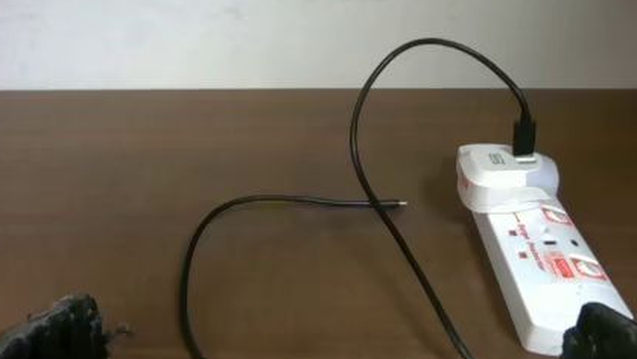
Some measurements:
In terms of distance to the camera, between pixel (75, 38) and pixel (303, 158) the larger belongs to pixel (75, 38).
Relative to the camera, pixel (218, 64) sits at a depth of 610 mm.
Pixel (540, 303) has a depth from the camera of 295 mm.
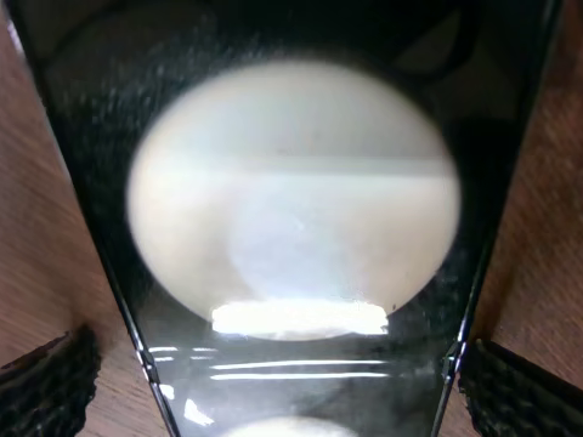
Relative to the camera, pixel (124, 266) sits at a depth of 79 mm.
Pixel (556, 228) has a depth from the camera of 82 mm.
